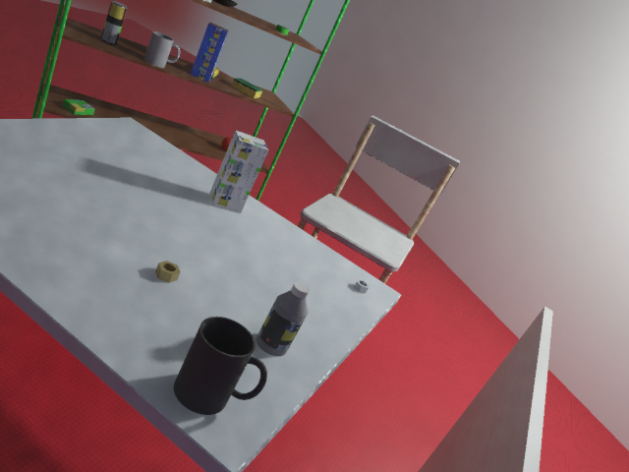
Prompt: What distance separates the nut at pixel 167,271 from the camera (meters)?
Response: 1.002 meters.

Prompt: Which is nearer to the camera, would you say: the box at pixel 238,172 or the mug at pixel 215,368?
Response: The mug.

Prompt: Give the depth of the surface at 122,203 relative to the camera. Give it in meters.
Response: 1.192 meters.

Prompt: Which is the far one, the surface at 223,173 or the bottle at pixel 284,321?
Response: The surface at 223,173.

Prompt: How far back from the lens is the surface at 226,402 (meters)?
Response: 0.793 meters.

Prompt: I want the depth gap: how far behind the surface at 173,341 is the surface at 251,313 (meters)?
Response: 0.173 meters.

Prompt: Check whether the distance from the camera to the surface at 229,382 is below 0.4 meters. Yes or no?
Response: No.

